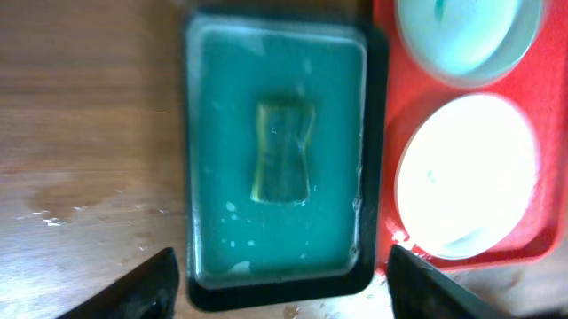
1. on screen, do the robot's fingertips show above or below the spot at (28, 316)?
above
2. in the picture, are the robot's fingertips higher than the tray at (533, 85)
no
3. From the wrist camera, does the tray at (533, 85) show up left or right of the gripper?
right
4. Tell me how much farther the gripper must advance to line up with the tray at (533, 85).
approx. 30.2 cm
